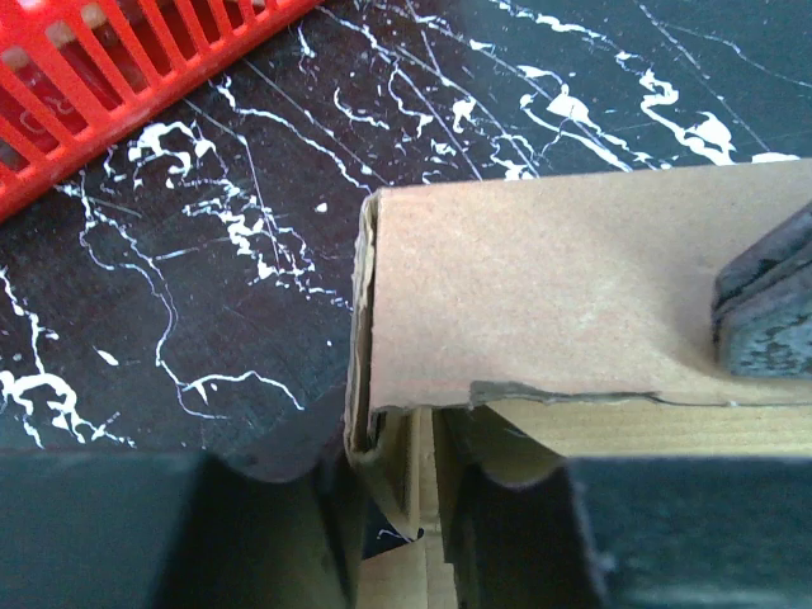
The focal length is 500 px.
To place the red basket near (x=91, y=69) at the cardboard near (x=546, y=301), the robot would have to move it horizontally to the right in the image.
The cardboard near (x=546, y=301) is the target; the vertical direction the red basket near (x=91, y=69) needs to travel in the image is down.
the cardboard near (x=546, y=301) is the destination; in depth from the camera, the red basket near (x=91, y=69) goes closer
